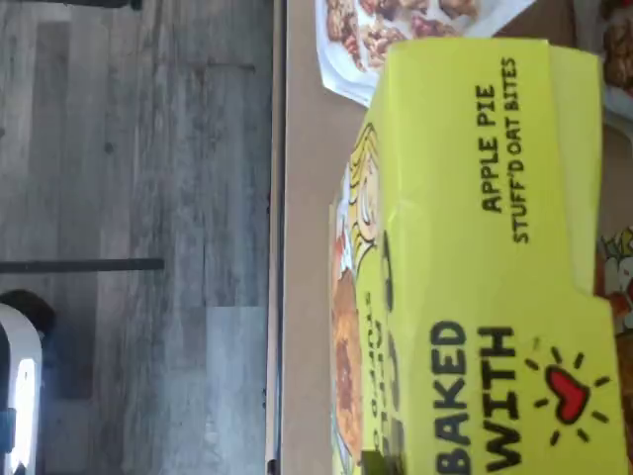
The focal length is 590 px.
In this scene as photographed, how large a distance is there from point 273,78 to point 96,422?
24.37 inches

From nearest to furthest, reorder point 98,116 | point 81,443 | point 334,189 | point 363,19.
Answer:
point 363,19, point 334,189, point 81,443, point 98,116

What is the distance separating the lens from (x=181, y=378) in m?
0.952

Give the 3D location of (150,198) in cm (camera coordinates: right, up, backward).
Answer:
(-29.0, 8.3, -99.5)

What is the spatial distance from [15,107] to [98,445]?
0.569m

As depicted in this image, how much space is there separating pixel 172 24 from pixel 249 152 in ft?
0.875

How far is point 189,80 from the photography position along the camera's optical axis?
103.5 centimetres

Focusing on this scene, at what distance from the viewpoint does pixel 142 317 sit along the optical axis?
3.157 feet

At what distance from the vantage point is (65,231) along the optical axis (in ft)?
3.194

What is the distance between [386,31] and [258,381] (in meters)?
0.805

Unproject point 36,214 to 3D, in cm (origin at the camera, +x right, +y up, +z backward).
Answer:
(-46.8, 5.5, -97.4)

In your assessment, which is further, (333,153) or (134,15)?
(134,15)

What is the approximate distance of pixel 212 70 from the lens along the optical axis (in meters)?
1.042

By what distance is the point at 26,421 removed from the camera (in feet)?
2.131

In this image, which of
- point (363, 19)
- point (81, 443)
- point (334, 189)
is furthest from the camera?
point (81, 443)

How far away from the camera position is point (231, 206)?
100.7 centimetres

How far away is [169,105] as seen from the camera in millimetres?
1025

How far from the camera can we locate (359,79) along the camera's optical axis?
26.5 cm

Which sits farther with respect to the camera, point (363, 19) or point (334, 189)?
point (334, 189)

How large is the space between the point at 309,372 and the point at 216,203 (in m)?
0.770

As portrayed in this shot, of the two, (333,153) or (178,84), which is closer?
(333,153)

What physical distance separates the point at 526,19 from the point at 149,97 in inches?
32.68

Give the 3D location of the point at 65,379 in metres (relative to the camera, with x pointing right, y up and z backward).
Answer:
(-0.404, -0.204, -0.936)
